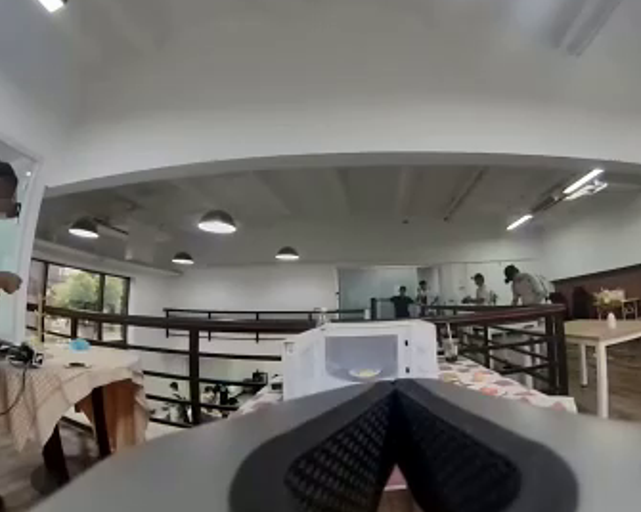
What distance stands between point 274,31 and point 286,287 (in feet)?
13.596

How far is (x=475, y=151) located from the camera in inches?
68.81

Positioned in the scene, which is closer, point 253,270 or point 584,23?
point 584,23

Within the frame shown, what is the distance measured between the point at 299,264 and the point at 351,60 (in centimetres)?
388.2

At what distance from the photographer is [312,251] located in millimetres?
5348

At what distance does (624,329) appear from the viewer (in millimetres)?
1349

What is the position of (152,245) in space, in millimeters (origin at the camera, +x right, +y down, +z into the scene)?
(-3430, -182, 5673)

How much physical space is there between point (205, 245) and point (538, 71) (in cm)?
580.8

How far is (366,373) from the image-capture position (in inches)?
42.44

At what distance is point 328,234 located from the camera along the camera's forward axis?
5.331 metres

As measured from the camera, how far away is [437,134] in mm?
1815

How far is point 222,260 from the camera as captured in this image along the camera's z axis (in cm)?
561.4

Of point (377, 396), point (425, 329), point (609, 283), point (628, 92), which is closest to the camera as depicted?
point (377, 396)

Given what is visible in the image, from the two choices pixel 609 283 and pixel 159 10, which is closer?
pixel 159 10

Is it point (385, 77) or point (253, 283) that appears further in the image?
point (253, 283)

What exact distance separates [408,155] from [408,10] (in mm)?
1212

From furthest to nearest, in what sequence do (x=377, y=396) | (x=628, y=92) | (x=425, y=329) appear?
1. (x=628, y=92)
2. (x=425, y=329)
3. (x=377, y=396)

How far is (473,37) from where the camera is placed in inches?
67.84

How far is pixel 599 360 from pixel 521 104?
6.535ft

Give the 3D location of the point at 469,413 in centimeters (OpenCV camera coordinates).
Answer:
(4.2, 4.7, 7.2)

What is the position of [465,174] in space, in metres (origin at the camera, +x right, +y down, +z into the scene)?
(2.049, -1.171, 3.665)

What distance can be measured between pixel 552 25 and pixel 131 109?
3.811 meters

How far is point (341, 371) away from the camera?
43.50 inches
